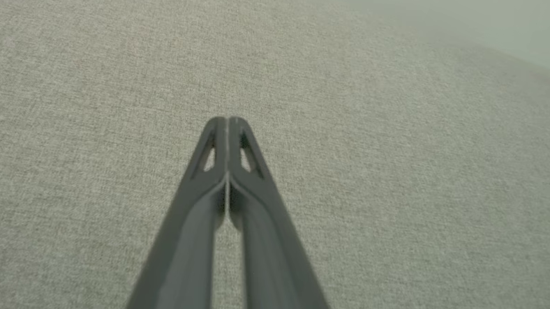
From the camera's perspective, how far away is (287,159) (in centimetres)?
20.7

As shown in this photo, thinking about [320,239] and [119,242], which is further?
[320,239]

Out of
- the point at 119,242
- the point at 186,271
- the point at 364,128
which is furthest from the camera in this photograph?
the point at 364,128

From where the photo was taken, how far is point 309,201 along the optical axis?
0.643 feet

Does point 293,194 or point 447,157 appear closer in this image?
point 293,194

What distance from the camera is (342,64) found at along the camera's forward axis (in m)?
0.297

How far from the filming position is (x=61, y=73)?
178 millimetres

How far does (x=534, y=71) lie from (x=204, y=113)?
1.678 feet

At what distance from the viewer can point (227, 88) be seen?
0.224 metres

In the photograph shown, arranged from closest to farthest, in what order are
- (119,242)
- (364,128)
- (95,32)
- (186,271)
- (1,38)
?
(186,271) < (119,242) < (1,38) < (95,32) < (364,128)

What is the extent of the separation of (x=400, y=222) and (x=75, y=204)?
0.175m

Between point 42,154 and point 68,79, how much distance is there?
0.176 ft

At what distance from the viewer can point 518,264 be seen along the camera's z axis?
0.764 ft

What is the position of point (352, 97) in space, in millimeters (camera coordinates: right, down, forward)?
(59, -45, 269)

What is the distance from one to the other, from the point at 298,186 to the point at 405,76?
187 millimetres

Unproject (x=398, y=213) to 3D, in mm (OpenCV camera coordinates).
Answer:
(70, 33, 216)

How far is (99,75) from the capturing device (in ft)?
0.617

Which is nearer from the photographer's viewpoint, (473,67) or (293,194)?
(293,194)

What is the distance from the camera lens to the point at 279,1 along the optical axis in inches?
13.71

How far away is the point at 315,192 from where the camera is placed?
201 millimetres

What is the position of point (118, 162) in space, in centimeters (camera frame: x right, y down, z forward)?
(-7.8, 0.5, 16.3)

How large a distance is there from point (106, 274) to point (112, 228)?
0.019 m

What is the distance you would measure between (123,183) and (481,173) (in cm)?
24.7
